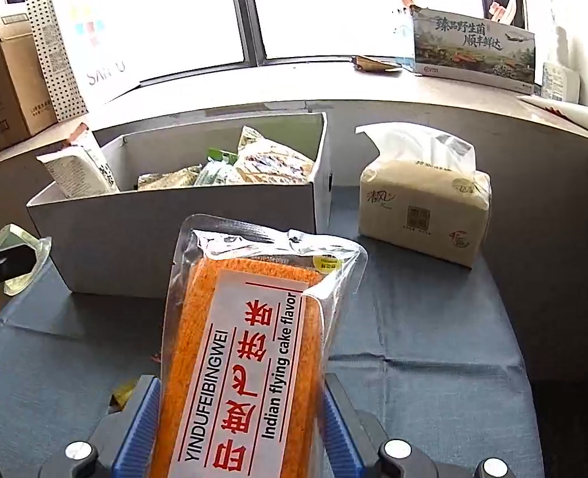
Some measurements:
I want to know how far pixel <47, 235> is from pixel <517, 235>. Give it in centimeters.
approx. 64.5 centimeters
Of the two, pixel <441, 447> and the orange cake pack at <241, 400>, which one is farther back?
pixel <441, 447>
Please identify which of pixel <47, 235> and pixel <250, 277> is nearest the camera.
pixel <250, 277>
How far away from the viewer does pixel <252, 317> sit, in centimeters?
approx. 12.0 centimeters
closer one? pixel <13, 435> / pixel <478, 50>
pixel <13, 435>
